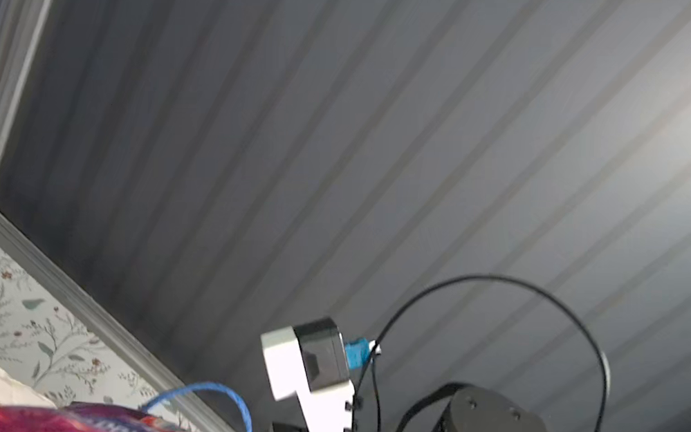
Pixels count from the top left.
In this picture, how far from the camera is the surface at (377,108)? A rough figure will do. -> From the lens, the surface at (377,108) is about 57 centimetres away.
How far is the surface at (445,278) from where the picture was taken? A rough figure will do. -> The surface at (445,278) sits 60 centimetres from the camera.
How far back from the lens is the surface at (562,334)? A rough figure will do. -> The depth of the surface at (562,334) is 59 centimetres.
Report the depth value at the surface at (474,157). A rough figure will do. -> The surface at (474,157) has a depth from the camera of 56 centimetres.
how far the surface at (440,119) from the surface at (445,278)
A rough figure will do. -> distance from the surface at (440,119) to the surface at (445,278) is roughly 18 centimetres
